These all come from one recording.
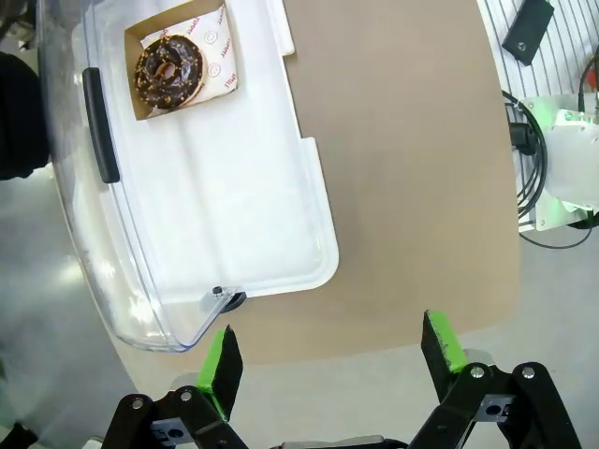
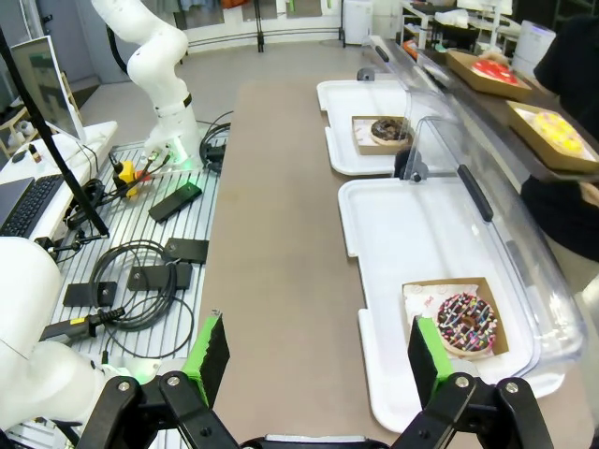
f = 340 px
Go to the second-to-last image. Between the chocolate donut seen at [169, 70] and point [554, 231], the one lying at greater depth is point [554, 231].
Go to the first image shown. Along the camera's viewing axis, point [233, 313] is 19 inches out.
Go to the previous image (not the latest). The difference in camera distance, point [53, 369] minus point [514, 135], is 57 inches.
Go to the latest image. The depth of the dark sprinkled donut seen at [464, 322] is 17 inches.
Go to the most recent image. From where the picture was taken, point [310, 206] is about 25 inches away.
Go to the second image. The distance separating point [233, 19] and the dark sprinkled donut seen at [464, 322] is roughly 172 inches.
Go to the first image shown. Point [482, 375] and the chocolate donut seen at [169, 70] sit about 17 inches from each other.
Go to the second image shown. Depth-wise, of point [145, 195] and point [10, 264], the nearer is point [10, 264].
